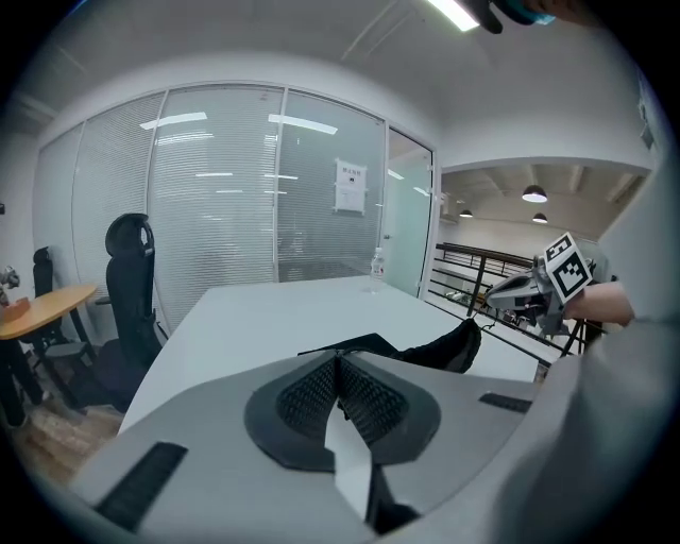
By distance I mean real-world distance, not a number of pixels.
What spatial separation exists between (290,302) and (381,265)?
45.3cm

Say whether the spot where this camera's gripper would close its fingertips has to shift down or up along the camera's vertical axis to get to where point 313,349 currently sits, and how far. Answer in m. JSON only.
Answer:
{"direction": "down", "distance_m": 0.144}

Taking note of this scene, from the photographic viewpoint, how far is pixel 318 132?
44.95 inches

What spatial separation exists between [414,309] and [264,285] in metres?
0.765

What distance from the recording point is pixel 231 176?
3.206 ft

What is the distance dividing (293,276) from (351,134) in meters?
1.477

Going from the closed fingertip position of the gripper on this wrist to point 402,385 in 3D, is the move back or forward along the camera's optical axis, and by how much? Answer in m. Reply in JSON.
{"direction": "back", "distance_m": 0.051}

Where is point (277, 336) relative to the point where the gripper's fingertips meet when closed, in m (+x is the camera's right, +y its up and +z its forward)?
(-0.181, -0.130, 0.318)

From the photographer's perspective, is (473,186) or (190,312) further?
(473,186)

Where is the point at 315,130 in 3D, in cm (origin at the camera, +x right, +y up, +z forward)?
(-20.0, 125.7, 112.6)

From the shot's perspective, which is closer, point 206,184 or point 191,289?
point 206,184

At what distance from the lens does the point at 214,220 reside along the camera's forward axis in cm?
100.9

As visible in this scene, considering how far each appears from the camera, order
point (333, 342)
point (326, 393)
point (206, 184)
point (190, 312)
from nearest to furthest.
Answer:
1. point (326, 393)
2. point (333, 342)
3. point (190, 312)
4. point (206, 184)

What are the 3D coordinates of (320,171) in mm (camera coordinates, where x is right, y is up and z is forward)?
(-152, 883, 1253)

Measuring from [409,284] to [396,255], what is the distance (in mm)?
512

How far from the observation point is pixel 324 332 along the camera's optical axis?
466 millimetres

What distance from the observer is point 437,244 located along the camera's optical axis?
2.198m

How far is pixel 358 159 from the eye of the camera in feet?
4.474

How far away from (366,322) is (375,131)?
1886 mm

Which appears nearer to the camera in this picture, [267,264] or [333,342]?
[333,342]

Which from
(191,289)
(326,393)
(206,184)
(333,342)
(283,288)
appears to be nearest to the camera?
(326,393)

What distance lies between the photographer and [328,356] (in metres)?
0.097

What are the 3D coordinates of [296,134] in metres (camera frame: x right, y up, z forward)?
(-0.344, 1.170, 1.081)

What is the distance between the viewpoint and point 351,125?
1234mm

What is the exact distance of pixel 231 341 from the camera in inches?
14.73

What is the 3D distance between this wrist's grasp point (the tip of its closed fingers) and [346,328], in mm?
398

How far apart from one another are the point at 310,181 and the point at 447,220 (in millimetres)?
4133
